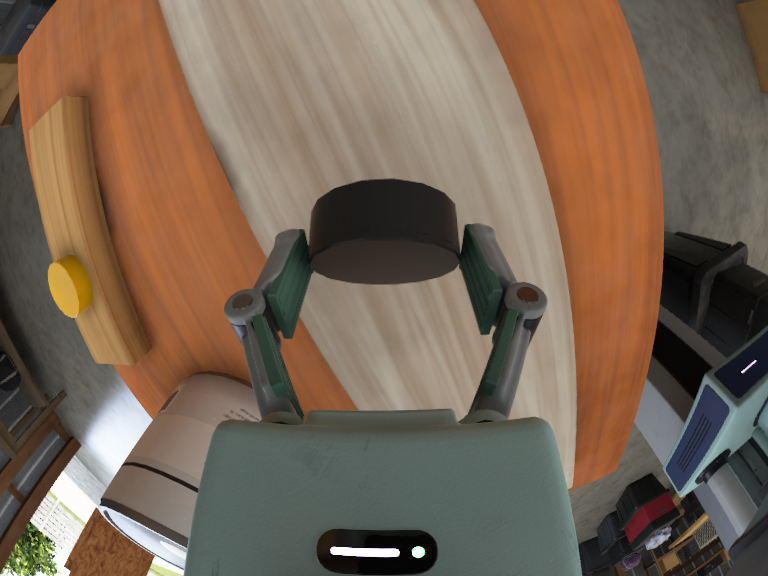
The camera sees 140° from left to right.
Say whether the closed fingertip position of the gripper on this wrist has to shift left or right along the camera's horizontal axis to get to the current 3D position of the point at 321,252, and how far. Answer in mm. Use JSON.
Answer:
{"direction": "left", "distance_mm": 23}

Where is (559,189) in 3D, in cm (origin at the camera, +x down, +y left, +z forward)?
(-8.1, -14.4, 22.1)

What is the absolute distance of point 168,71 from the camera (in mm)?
182

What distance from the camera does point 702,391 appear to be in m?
0.290

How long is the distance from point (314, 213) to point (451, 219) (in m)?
0.054

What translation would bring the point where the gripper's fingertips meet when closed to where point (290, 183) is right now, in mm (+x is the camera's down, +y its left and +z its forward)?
(-55, 60, 52)

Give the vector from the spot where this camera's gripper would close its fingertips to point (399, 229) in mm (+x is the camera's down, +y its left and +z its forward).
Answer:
(-7, -5, -35)

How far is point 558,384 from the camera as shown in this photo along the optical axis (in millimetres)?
251

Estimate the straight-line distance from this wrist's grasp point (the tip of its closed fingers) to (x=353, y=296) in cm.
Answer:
8.8

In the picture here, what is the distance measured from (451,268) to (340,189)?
0.190 ft

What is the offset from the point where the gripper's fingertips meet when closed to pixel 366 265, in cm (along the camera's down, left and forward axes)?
(0.3, 0.8, -0.8)

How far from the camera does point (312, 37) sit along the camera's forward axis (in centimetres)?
14.9

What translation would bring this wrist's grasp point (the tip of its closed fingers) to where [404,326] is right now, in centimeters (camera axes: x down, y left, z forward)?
(4.1, -1.4, 9.2)

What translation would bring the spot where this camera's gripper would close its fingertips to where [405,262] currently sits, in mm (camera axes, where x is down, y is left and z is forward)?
(2, -8, -11)

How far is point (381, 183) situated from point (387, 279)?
56mm

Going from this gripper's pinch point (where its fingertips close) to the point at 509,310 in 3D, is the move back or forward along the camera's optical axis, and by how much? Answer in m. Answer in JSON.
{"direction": "back", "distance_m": 0.042}

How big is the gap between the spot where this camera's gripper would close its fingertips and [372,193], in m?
0.037

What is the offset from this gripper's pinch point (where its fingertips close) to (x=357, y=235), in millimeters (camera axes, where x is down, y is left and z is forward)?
(-5, 9, -34)

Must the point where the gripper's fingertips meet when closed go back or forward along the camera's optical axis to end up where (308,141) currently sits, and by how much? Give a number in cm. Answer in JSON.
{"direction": "forward", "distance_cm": 4.1}

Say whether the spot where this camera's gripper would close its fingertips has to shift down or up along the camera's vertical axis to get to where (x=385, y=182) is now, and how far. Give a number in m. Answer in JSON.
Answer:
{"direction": "up", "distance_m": 0.024}
